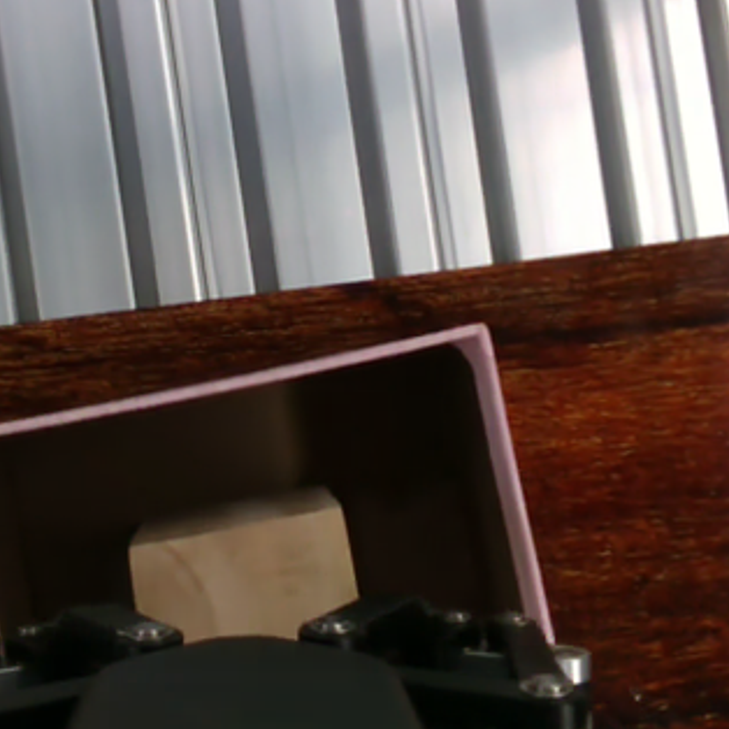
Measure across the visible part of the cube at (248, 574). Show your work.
True size: about 5.9 cm
Edges: (134, 597), (348, 554)
Apparent size = sqrt((348 - 134)^2 + (597 - 554)^2) = 218 px
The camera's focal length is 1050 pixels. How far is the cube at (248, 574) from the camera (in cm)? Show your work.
Distance from the camera = focal length * true size / apparent size = 1050 * 5.9 / 218 = 28.4 cm
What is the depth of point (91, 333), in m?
0.346
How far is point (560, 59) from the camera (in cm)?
35.5
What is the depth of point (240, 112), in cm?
35.2
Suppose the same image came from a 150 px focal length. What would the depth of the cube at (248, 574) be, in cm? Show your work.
Distance from the camera = focal length * true size / apparent size = 150 * 5.9 / 218 = 4.1 cm
